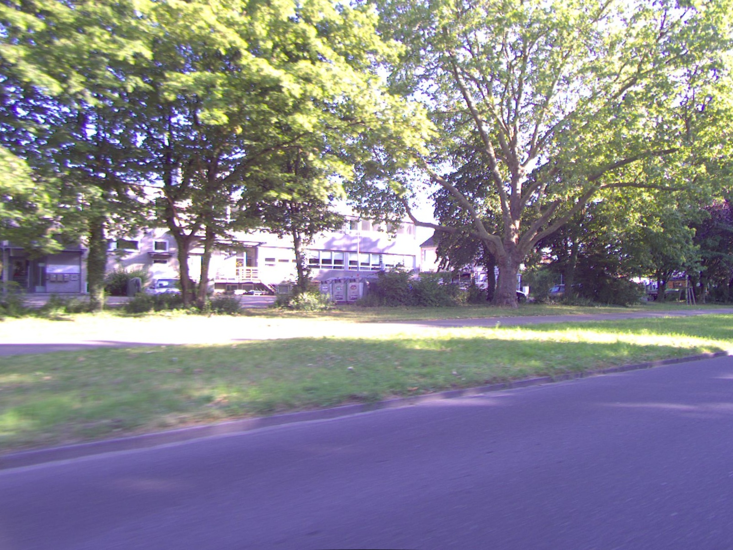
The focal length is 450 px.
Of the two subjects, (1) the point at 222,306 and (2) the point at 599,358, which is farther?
(1) the point at 222,306

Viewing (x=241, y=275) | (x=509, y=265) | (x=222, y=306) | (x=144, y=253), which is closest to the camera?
(x=222, y=306)

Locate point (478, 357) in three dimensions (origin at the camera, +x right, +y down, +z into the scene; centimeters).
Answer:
(196, 139, 785)

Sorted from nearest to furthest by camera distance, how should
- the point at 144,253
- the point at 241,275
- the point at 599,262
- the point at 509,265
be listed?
1. the point at 509,265
2. the point at 599,262
3. the point at 144,253
4. the point at 241,275

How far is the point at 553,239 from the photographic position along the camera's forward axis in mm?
31091

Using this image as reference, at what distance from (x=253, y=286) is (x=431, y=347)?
32136 millimetres

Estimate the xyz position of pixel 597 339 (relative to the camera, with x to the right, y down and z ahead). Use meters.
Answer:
(5.48, 1.48, 10.65)

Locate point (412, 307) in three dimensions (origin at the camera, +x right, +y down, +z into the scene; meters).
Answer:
(2.16, 1.46, 21.24)

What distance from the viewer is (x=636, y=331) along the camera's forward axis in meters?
12.4

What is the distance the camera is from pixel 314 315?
54.3 ft

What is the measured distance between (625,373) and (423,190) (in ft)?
75.7

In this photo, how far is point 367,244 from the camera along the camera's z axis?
148ft

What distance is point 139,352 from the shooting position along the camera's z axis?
23.9ft

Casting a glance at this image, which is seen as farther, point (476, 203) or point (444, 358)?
point (476, 203)

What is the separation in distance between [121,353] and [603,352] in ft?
28.8

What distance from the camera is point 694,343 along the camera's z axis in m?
10.3

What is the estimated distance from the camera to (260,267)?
38818mm

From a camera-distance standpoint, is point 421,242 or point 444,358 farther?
point 421,242

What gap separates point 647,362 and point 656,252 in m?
26.4

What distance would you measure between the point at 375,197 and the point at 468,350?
21.9 m

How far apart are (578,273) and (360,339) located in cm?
2657

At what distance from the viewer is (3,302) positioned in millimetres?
14385

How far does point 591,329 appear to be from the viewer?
1253 cm
